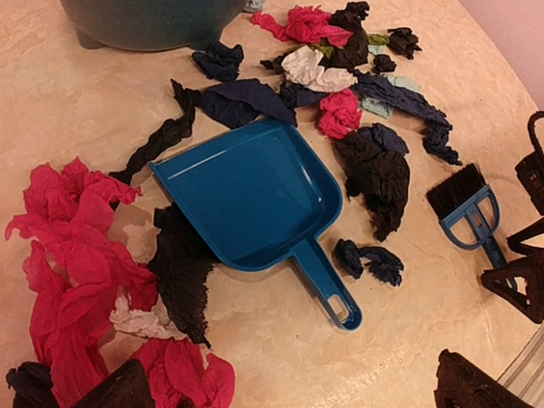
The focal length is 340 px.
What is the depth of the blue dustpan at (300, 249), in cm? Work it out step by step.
Real span ≈ 18.5 cm
Endpoints: (214, 138), (358, 324)
Span in pixels = √((358 - 214)² + (324 - 138)²) = 235 px
Depth = focal length · real span / span in pixels = 340 · 18.5 / 235 = 26.8 cm
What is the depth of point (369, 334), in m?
0.259
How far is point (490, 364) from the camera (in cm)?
28.5
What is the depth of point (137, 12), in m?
0.217
